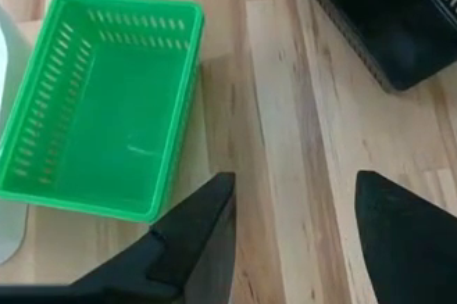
Moving the black basket at x=418, y=3 away from the photo's centre by pushing: which side is the pusher on, right or left? left
With pixel columns counted from the left edge, is the centre column minus the green basket at x=92, y=142's column negative or positive? positive
